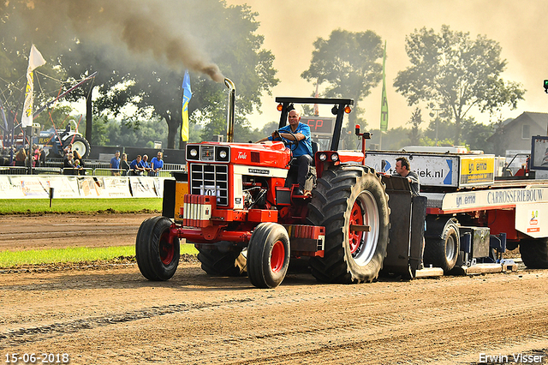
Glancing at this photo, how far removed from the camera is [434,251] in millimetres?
10539

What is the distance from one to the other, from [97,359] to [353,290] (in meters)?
4.07

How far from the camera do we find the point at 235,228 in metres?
8.45

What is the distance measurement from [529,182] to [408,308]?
7752 millimetres

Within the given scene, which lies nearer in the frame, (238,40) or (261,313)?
(261,313)

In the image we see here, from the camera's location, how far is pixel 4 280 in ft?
27.6

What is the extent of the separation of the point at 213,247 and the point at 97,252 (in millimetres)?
4453

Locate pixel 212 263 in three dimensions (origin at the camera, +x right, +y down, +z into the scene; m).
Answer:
(-0.86, 1.14, 9.44)

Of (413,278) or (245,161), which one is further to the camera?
(413,278)

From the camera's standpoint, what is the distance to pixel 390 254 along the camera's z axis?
9812 millimetres

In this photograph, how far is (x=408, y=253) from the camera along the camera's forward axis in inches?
381

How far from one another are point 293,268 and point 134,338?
4.84m

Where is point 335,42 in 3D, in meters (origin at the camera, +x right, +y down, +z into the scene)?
(7.28, -16.65, 79.88)

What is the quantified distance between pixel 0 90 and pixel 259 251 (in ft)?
158

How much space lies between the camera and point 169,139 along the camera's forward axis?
1976 inches

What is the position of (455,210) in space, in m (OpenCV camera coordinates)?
(2.98, 0.46, 11.01)

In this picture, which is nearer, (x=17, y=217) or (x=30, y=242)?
(x=30, y=242)

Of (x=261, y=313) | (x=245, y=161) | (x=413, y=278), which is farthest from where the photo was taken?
(x=413, y=278)

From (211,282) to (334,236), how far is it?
1718mm

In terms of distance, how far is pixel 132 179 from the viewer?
81.3 feet

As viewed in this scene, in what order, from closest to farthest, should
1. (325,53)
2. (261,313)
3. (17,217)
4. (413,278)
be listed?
1. (261,313)
2. (413,278)
3. (17,217)
4. (325,53)

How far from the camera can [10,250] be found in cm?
1244

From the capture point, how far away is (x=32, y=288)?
7.71 m
